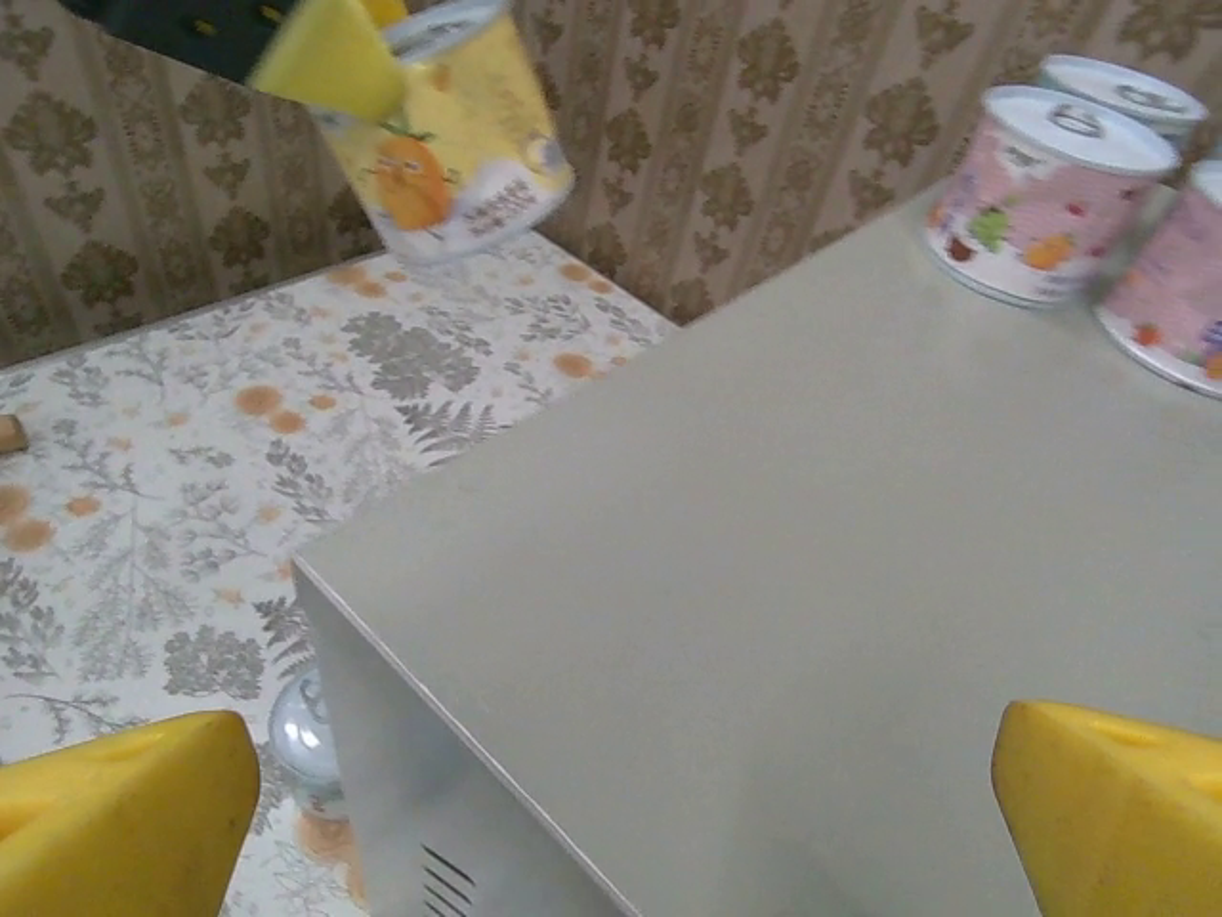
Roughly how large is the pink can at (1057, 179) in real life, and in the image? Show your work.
Actual size ≈ 9.3 cm
Edge pixels: (1002, 298), (1093, 104)
Size in the image = √((1093 - 1002)² + (298 - 104)²) = 214 px
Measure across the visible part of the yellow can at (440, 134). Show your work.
Actual size ≈ 6.9 cm
Edge pixels: (344, 171), (540, 96)
Size in the image = √((540 - 344)² + (171 - 96)²) = 210 px
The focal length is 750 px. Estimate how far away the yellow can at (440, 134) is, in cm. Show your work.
Depth = focal length × actual size / size in the image = 750 × 6.9 / 210 = 24.6 cm
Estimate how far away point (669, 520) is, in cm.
19.1
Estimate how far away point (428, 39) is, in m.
0.232
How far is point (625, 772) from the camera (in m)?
0.143
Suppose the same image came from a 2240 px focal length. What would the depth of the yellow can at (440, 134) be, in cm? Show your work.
Depth = focal length × actual size / size in the image = 2240 × 6.9 / 210 = 73.6 cm
